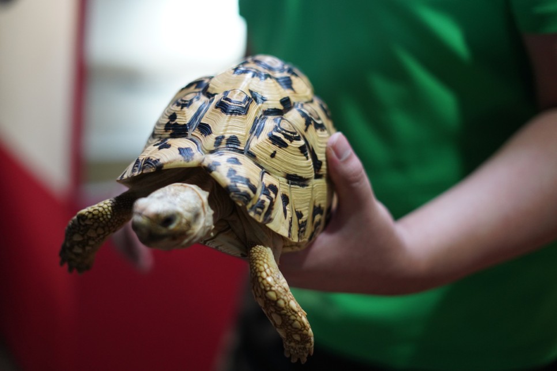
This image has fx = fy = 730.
In this image, the depth of the tortoise is roughly 51 cm.
